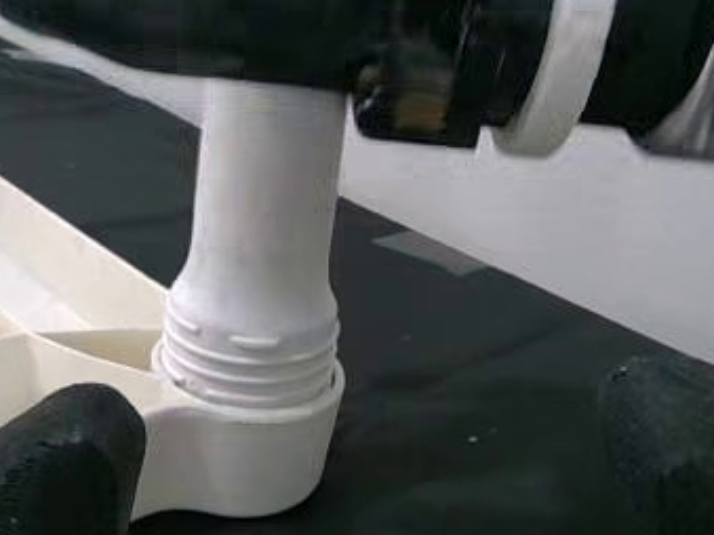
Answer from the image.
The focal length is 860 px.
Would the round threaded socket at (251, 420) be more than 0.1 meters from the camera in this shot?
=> Yes.
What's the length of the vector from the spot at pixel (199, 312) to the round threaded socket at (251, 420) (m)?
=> About 0.033 meters, straight-line.
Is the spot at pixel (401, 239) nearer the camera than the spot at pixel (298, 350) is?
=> No.
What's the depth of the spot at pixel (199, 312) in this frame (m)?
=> Maybe 0.228 meters.
